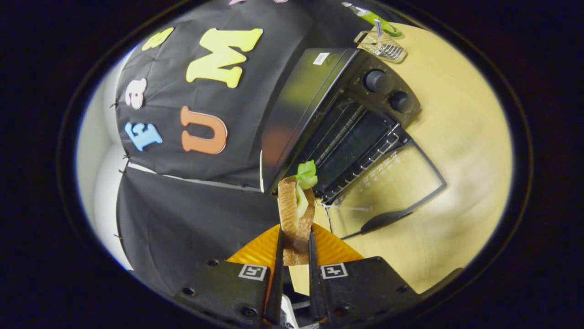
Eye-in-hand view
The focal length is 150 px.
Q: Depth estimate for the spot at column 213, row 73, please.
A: 44.4 cm
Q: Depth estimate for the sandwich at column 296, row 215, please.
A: 12.5 cm
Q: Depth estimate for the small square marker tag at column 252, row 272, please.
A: 5.5 cm
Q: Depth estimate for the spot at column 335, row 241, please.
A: 9.8 cm
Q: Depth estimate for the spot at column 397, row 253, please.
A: 17.7 cm
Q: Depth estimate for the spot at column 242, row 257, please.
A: 7.5 cm
